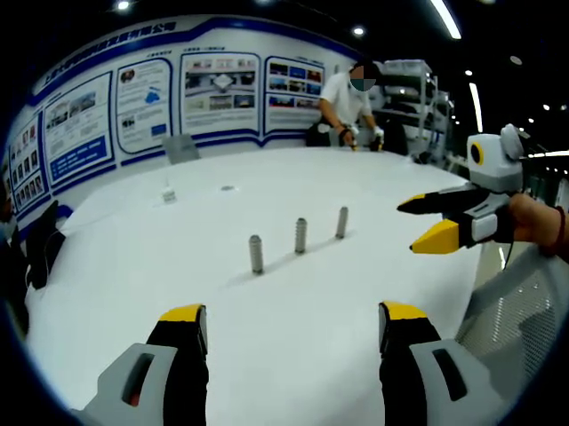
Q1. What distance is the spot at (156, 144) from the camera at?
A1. 158.1 centimetres or so.

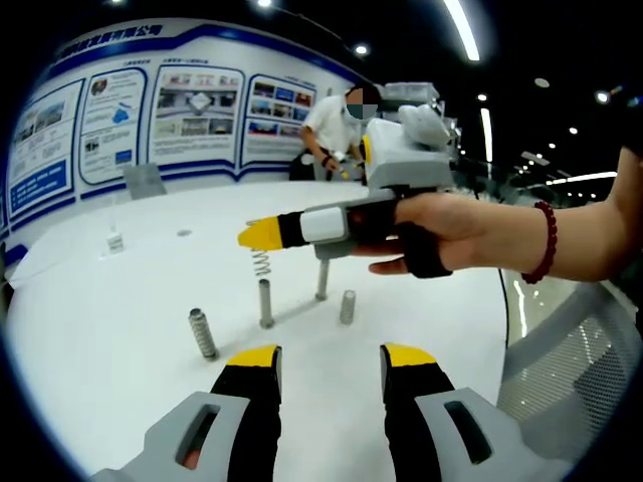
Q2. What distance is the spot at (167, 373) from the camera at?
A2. 12.9 centimetres or so.

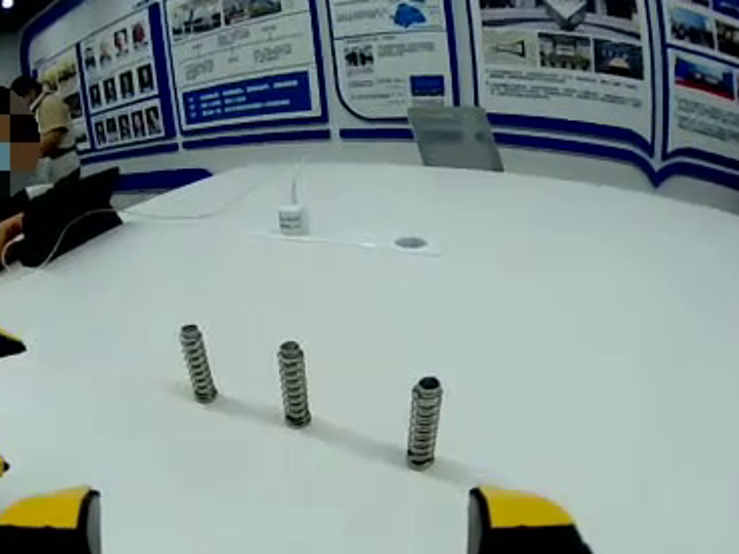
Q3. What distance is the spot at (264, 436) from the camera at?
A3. 24.4 centimetres or so.

